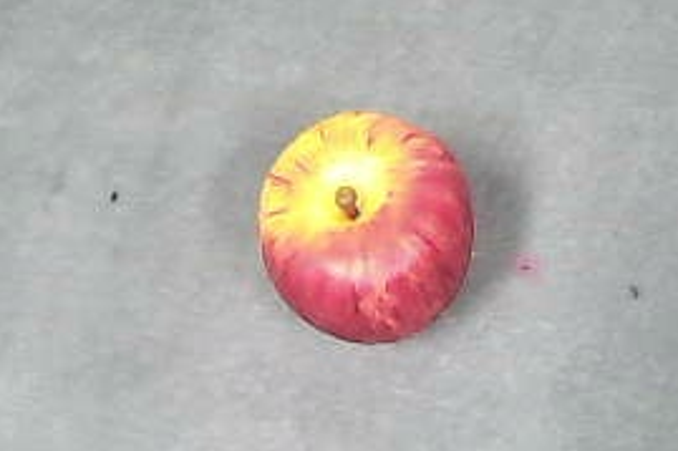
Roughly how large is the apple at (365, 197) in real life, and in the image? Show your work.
True span ≈ 7.3 cm
Endpoints: (365, 112), (365, 341)
Span in pixels = 341 − 112 = 229 px
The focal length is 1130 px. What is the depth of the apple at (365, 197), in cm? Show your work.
Distance = focal length × true span ÷ span in pixels = 1130 × 7.3 ÷ 229 = 36.0 cm
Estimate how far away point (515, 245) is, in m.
0.405
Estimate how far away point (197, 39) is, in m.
0.465
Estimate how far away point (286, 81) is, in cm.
45.0
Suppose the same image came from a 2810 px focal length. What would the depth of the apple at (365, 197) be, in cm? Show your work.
Distance = focal length × true span ÷ span in pixels = 2810 × 7.3 ÷ 229 = 89.6 cm
